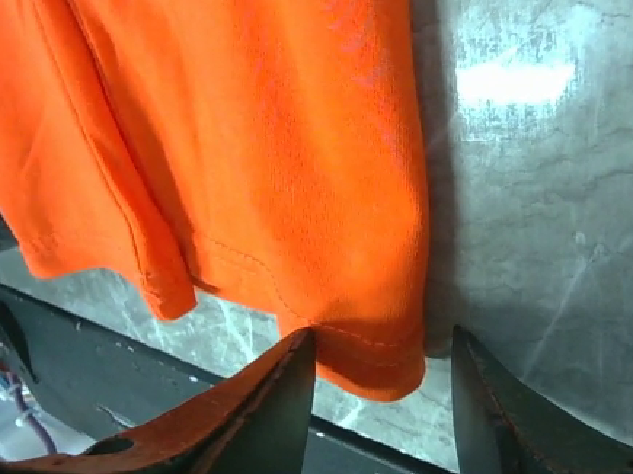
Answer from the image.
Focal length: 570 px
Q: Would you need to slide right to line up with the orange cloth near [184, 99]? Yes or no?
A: No.
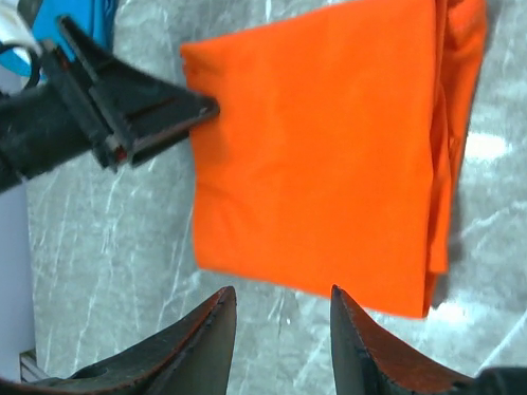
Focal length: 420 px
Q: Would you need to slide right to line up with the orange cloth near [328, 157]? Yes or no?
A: Yes.
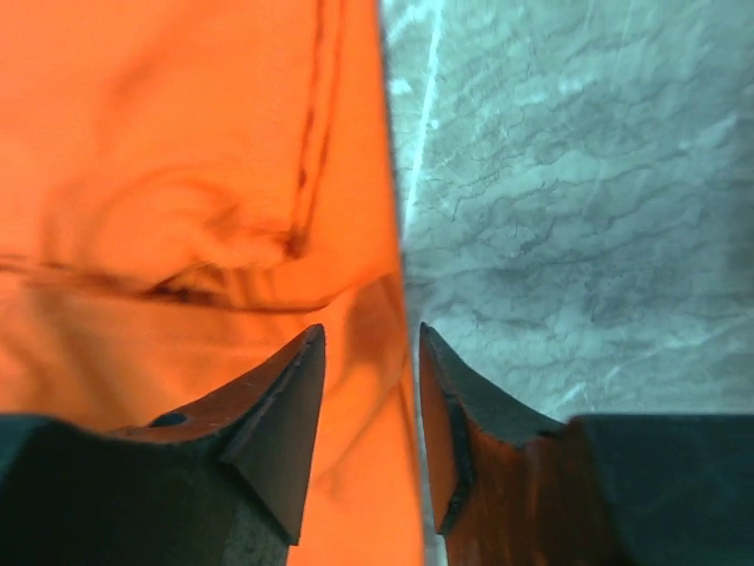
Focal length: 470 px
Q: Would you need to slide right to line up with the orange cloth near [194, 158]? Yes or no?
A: No.
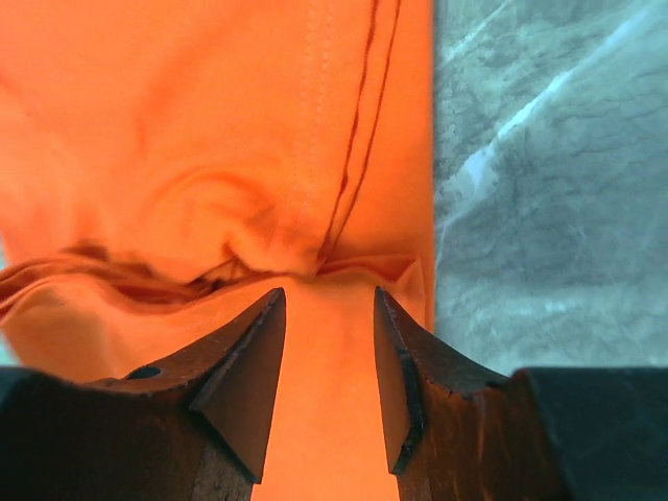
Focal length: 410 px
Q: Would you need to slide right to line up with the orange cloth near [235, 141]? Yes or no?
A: No.
